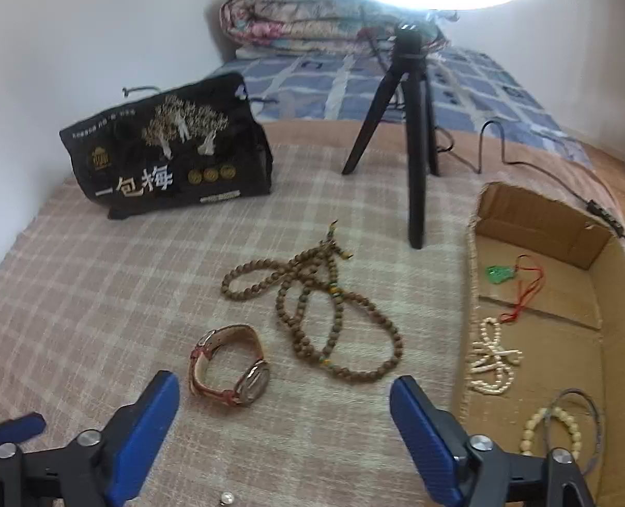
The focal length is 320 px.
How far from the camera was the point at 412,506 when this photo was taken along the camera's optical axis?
0.146 meters

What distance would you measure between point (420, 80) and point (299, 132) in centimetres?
24.9

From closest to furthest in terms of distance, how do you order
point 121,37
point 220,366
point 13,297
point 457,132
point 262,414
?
1. point 262,414
2. point 220,366
3. point 13,297
4. point 457,132
5. point 121,37

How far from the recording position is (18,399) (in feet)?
0.633

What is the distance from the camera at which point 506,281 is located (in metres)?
0.248

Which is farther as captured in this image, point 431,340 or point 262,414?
point 431,340

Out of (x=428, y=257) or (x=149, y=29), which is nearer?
(x=428, y=257)

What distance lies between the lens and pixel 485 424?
17.1 cm

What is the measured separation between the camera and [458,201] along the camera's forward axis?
336mm

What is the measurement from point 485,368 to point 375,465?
106mm

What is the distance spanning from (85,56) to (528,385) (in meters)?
0.850

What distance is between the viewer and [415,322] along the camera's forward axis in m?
0.237

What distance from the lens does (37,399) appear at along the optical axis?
0.642ft

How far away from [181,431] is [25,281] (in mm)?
335

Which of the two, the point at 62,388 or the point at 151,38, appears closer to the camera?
the point at 62,388

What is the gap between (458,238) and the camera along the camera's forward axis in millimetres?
299

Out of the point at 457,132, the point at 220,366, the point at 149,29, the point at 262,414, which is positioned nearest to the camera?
the point at 262,414

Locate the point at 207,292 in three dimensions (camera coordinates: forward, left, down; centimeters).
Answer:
(27.2, 9.4, 3.5)

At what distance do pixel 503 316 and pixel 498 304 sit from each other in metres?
0.012

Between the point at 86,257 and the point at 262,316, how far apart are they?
0.251 m

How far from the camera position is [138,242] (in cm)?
32.6

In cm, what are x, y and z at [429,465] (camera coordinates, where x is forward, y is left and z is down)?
(7.0, -3.5, 5.8)

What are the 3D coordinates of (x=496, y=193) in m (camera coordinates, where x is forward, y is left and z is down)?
(0.257, -0.171, -0.059)
